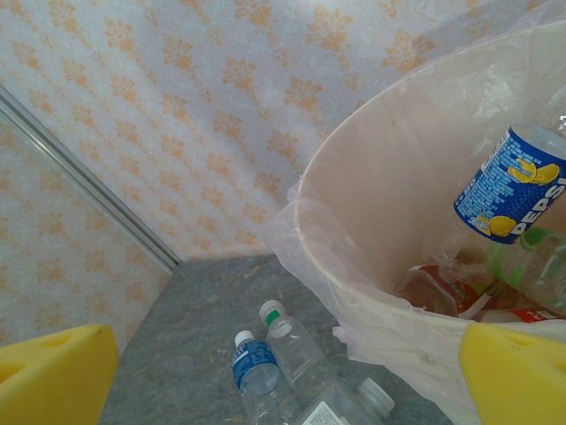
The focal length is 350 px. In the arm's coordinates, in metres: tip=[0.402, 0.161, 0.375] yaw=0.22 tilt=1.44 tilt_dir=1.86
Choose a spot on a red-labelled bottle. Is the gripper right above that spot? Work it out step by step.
Red-labelled bottle: pixel (439, 287)
Spot straight below the gripper: below the image
Error right in the image ≈ 0.047 m
Error up in the image ≈ 0.163 m
Image right, in the arm's axes = (cos(yaw), sin(yaw)) = (cos(0.22), sin(0.22)) = (0.976, 0.218)
Image up, in the arm's axes = (-sin(yaw), cos(yaw)) = (-0.218, 0.976)
Move = error right × image right + error up × image up = 0.047 × (0.976, 0.218) + 0.163 × (-0.218, 0.976) = (0.010, 0.169) m
Goal = tip + move = (0.402, 0.161) + (0.010, 0.169) = (0.412, 0.330) m
Length of the move = √(0.010² + 0.169²) = 0.169 m
Lined up (within 0.02 m)? 0.169 ≥ 0.02, so no
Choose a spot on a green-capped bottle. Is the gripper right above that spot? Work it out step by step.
Green-capped bottle: pixel (287, 332)
Spot straight below the gripper: below the image
Error right in the image ≈ -0.167 m
Error up in the image ≈ 0.253 m
Image right, in the arm's axes = (cos(yaw), sin(yaw)) = (cos(0.22), sin(0.22)) = (0.976, 0.218)
Image up, in the arm's axes = (-sin(yaw), cos(yaw)) = (-0.218, 0.976)
Move = error right × image right + error up × image up = -0.167 × (0.976, 0.218) + 0.253 × (-0.218, 0.976) = (-0.218, 0.211) m
Goal = tip + move = (0.402, 0.161) + (-0.218, 0.211) = (0.184, 0.372) m
Length of the move = √((-0.218)² + 0.211²) = 0.303 m
Lined up (within 0.02 m)? 0.303 ≥ 0.02, so no
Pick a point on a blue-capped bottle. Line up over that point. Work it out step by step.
Blue-capped bottle: pixel (252, 367)
Spot straight below the gripper: below the image
Error right in the image ≈ -0.216 m
Error up in the image ≈ 0.206 m
Image right, in the arm's axes = (cos(yaw), sin(yaw)) = (cos(0.22), sin(0.22)) = (0.976, 0.218)
Image up, in the arm's axes = (-sin(yaw), cos(yaw)) = (-0.218, 0.976)
Move = error right × image right + error up × image up = -0.216 × (0.976, 0.218) + 0.206 × (-0.218, 0.976) = (-0.256, 0.154) m
Goal = tip + move = (0.402, 0.161) + (-0.256, 0.154) = (0.146, 0.315) m
Length of the move = √((-0.256)² + 0.154²) = 0.299 m
Lined up already (within 0.02 m)? 0.299 ≥ 0.02, so no
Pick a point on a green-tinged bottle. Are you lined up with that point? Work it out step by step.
Green-tinged bottle: pixel (531, 257)
Spot straight below the gripper: below the image
Error right in the image ≈ 0.118 m
Error up in the image ≈ 0.141 m
Image right, in the arm's axes = (cos(yaw), sin(yaw)) = (cos(0.22), sin(0.22)) = (0.976, 0.218)
Image up, in the arm's axes = (-sin(yaw), cos(yaw)) = (-0.218, 0.976)
Move = error right × image right + error up × image up = 0.118 × (0.976, 0.218) + 0.141 × (-0.218, 0.976) = (0.084, 0.163) m
Goal = tip + move = (0.402, 0.161) + (0.084, 0.163) = (0.486, 0.324) m
Length of the move = √(0.084² + 0.163²) = 0.183 m
Lined up (within 0.02 m)? 0.183 ≥ 0.02, so no
